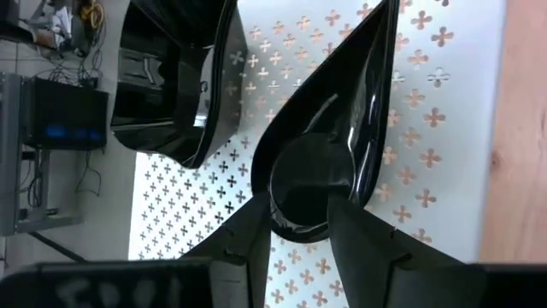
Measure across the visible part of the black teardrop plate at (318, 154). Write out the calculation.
Real size ~ 4.3 cm
Opposite edges: (300, 88), (381, 151)
Size in the image = sqrt((381 - 300)**2 + (151 - 88)**2) = 103 px
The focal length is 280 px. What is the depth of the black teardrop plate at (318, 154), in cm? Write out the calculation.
Depth = focal length * real size / size in the image = 280 * 4.3 / 103 = 11.7 cm
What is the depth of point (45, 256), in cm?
262.1
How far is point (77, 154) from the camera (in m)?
2.367
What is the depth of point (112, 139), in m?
2.058
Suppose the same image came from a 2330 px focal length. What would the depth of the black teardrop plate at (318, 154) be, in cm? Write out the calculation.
Depth = focal length * real size / size in the image = 2330 * 4.3 / 103 = 97.3 cm
